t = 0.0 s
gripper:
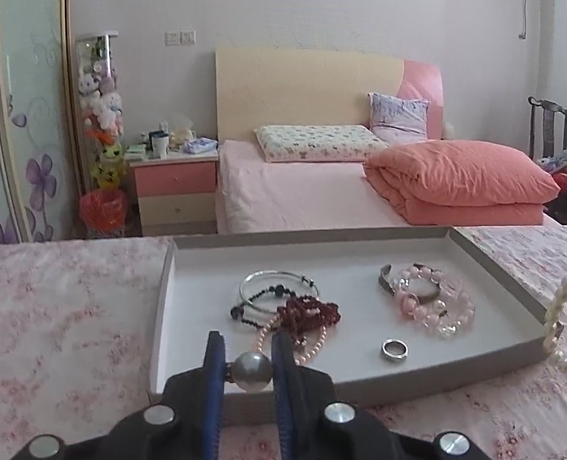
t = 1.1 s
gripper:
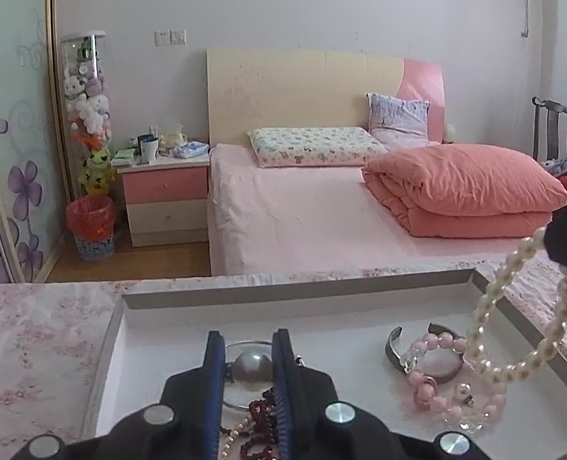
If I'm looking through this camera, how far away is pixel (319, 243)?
Roughly 3.6 feet.
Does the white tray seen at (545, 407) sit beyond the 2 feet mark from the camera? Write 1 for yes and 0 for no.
0
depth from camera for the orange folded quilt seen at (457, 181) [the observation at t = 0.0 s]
Approximately 3.9 feet.
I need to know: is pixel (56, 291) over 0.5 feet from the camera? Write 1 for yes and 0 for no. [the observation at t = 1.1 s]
1
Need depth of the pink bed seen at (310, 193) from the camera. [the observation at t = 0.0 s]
4.9 feet or so.
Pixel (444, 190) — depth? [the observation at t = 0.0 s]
Looks like 3.9 feet.
